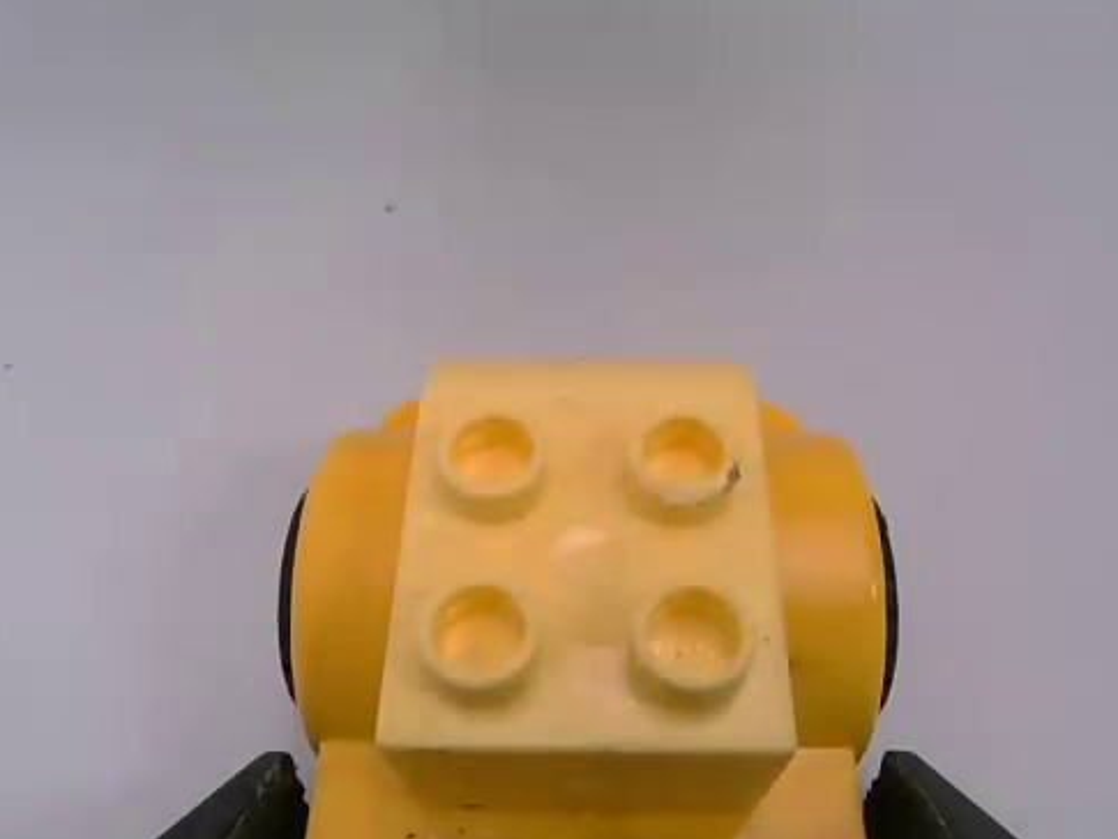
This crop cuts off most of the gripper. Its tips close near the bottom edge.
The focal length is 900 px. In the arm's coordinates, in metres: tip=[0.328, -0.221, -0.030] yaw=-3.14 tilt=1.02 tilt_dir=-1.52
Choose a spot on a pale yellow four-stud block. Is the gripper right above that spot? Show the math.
Pale yellow four-stud block: pixel (588, 556)
Spot straight below the gripper: (573, 810)
Gap right in the picture: about 0.004 m
Gap up in the picture: about 0.013 m
Picture right, in the arm's axes = (cos(yaw), sin(yaw)) = (cos(-3.14), sin(-3.14)) = (-1.000, -0.002)
Picture up, in the arm's axes = (-sin(yaw), cos(yaw)) = (0.002, -1.000)
Move = gap right * picture right + gap up * picture up = 0.004 * (-1.000, -0.002) + 0.013 * (0.002, -1.000) = (-0.004, -0.013) m
New position = tip + move = (0.328, -0.221) + (-0.004, -0.013) = (0.324, -0.234) m
Length of the move = sqrt((-0.004)^2 + (-0.013)^2) = 0.014 m
Lined up (within 0.02 m)? 0.014 < 0.02, so yes
